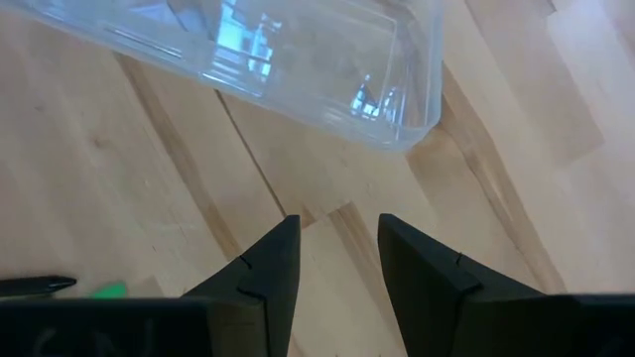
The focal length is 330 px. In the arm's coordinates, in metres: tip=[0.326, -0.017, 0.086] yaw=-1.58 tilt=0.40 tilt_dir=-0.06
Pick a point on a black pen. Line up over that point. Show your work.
Black pen: at (41, 286)
Spot straight below the gripper: (329, 211)
Offset right in the image ≈ -0.177 m
Offset up in the image ≈ -0.046 m
Image right, in the arm's axes = (cos(yaw), sin(yaw)) = (cos(-1.58), sin(-1.58)) = (-0.009, -1.000)
Image up, in the arm's axes = (-sin(yaw), cos(yaw)) = (1.000, -0.009)
Move = offset right × image right + offset up × image up = -0.177 × (-0.009, -1.000) + (-0.046) × (1.000, -0.009) = (-0.044, 0.177) m
New position = tip + move = (0.326, -0.017) + (-0.044, 0.177) = (0.282, 0.160) m
Length of the move = √((-0.044)² + 0.177²) = 0.182 m
Lined up to begin with (within 0.02 m)? 0.182 ≥ 0.02, so no
